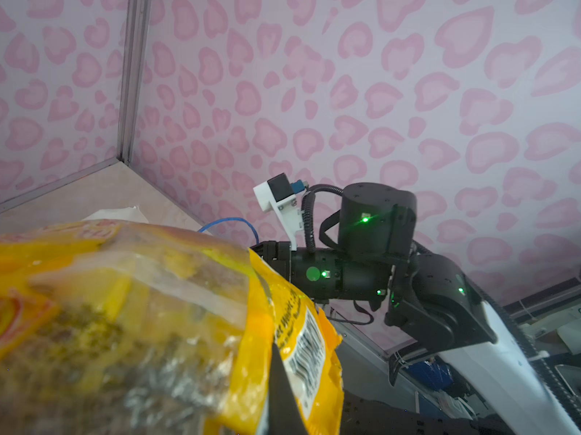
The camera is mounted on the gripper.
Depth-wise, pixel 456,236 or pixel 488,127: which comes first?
pixel 488,127
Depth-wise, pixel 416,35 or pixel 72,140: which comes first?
pixel 416,35
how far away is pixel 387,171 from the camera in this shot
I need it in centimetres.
about 55.3 cm
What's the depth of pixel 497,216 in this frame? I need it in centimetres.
about 53.8 cm
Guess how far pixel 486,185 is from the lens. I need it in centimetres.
about 51.6 cm
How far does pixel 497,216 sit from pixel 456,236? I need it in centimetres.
about 7.6 cm
